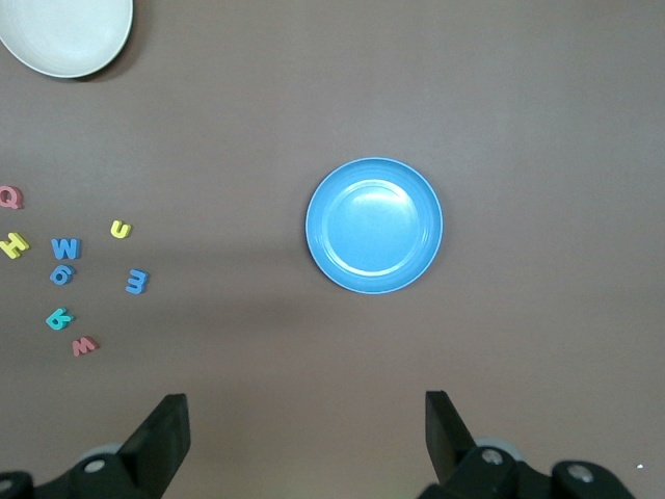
Q1. Not the length, the width: how wide is the blue plate?
A1. 7.8 inches

